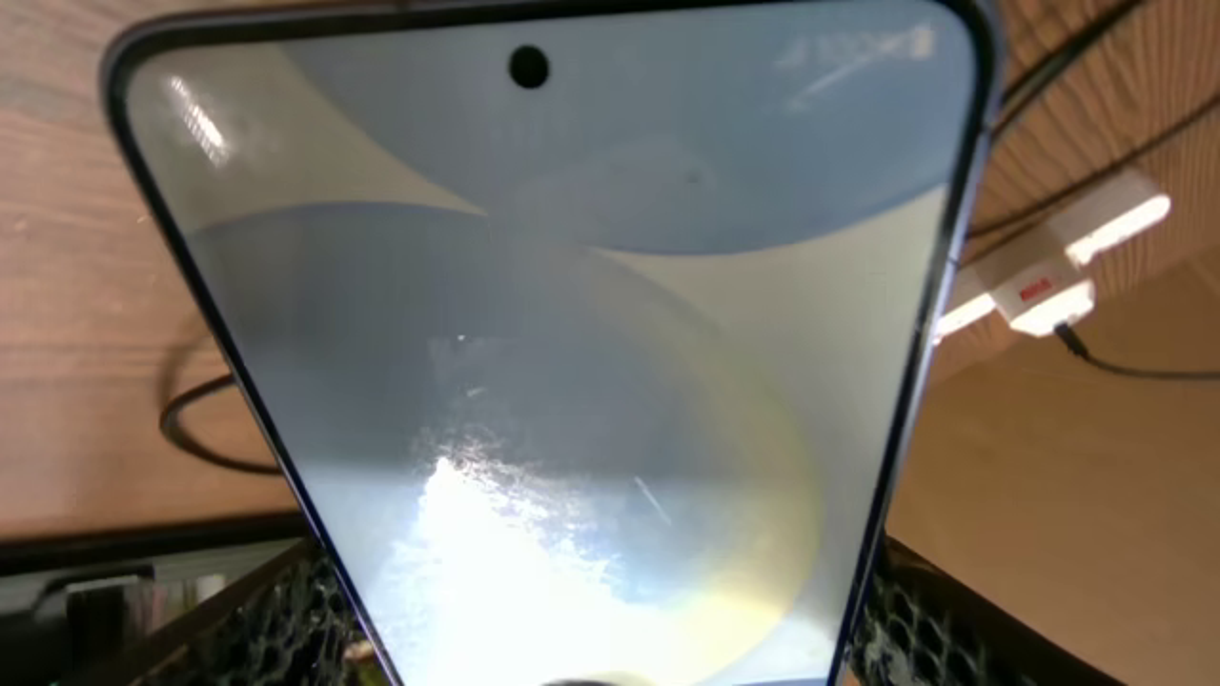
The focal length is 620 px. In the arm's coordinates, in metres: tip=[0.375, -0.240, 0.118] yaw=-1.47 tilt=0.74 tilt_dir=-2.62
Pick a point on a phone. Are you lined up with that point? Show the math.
Phone: pixel (561, 229)
Going straight down, the gripper lands at: (605, 563)
Offset right in the picture ~ 0.004 m
Offset up in the picture ~ 0.050 m
Picture right, in the arm's axes = (cos(yaw), sin(yaw)) = (cos(-1.47), sin(-1.47)) = (0.101, -0.995)
Picture up, in the arm's axes = (-sin(yaw), cos(yaw)) = (0.995, 0.101)
Move = offset right * picture right + offset up * picture up = 0.004 * (0.101, -0.995) + 0.050 * (0.995, 0.101) = (0.050, 0.001) m
Target = tip + move = (0.375, -0.240) + (0.050, 0.001) = (0.425, -0.239) m
Distance to move = sqrt(0.050**2 + 0.001**2) = 0.050 m
Lined up (within 0.02 m)? 0.050 >= 0.02, so no
